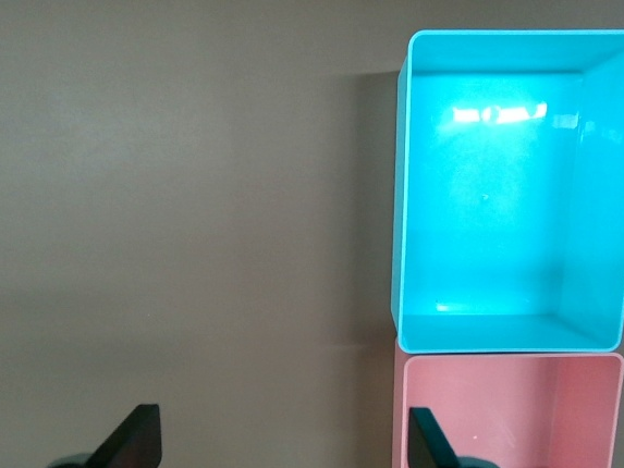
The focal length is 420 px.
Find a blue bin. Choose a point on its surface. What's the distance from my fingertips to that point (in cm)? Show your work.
Where the fingertips would meet: at (288, 416), depth ≈ 16.4 cm
Blue bin: at (525, 125), depth ≈ 50.1 cm
Forward = object depth - fingertip depth = 50.1 - 16.4 = 33.7 cm
Right of the fingertips ≈ 26.1 cm
Down from the fingertips ≈ -22.4 cm
Distance = √(forward² + right² + down²) = √(33.7² + 26.1² + (-22.4)²) = 48.2 cm
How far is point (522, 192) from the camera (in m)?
0.516
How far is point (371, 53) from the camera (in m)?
0.485
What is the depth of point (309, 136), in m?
0.501
